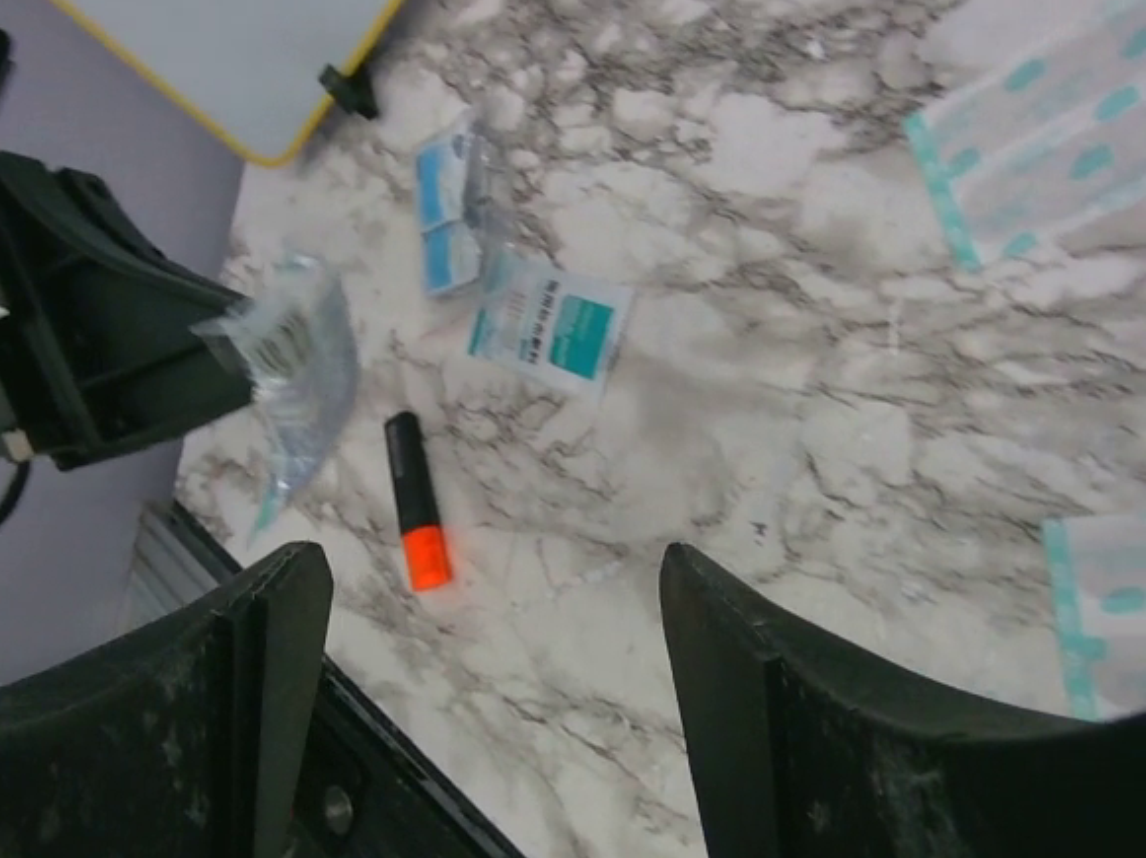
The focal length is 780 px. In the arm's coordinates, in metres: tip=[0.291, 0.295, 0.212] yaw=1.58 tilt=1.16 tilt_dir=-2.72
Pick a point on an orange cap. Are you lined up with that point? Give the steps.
Orange cap: pixel (425, 545)
Spot straight below the gripper: (857, 558)
Error right in the picture ≈ -0.232 m
Error up in the picture ≈ 0.010 m
Picture right, in the arm's axes = (cos(yaw), sin(yaw)) = (cos(1.58), sin(1.58)) = (-0.009, 1.000)
Picture up, in the arm's axes = (-sin(yaw), cos(yaw)) = (-1.000, -0.009)
Move = error right × picture right + error up × picture up = -0.232 × (-0.009, 1.000) + 0.010 × (-1.000, -0.009) = (-0.008, -0.232) m
Goal = tip + move = (0.291, 0.295) + (-0.008, -0.232) = (0.283, 0.063) m
Length of the move = √((-0.008)² + (-0.232)²) = 0.232 m
Lined up (within 0.02 m)? 0.232 ≥ 0.02, so no
